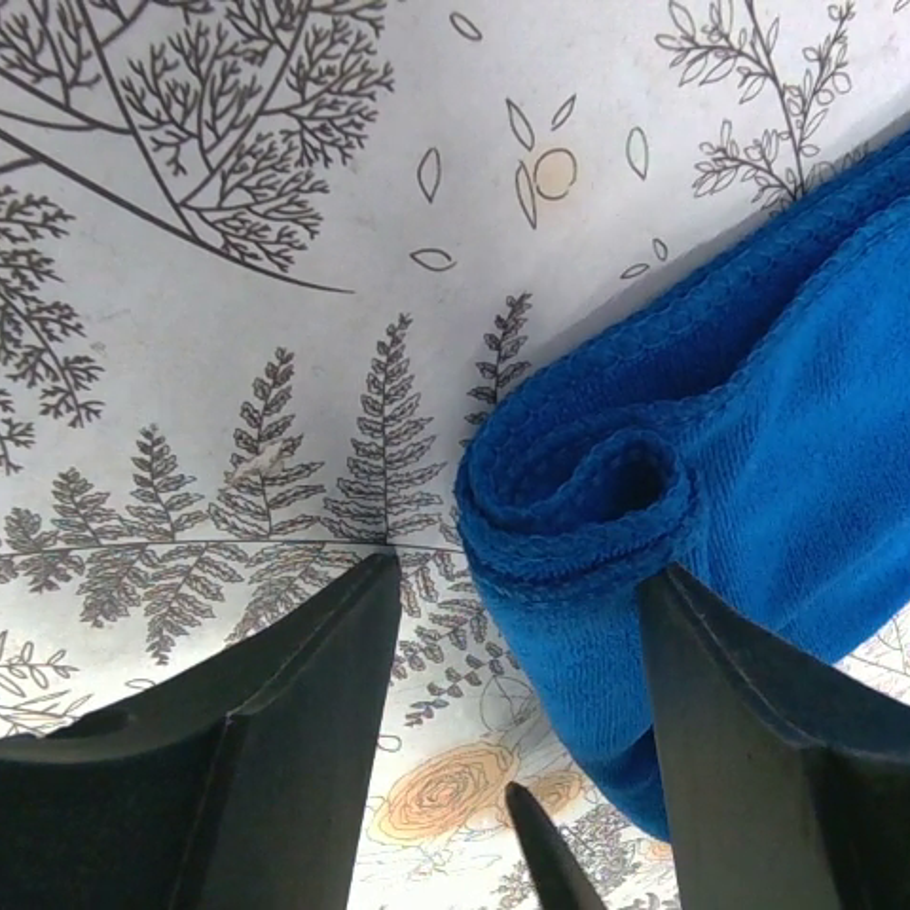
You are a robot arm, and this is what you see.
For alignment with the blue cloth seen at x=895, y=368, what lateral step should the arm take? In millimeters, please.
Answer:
Right by 77 millimeters.
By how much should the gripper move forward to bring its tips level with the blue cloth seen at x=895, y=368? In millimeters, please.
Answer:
40 millimeters.
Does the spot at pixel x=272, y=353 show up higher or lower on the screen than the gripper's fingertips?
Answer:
Higher.
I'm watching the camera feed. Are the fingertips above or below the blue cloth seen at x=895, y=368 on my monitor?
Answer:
Below.
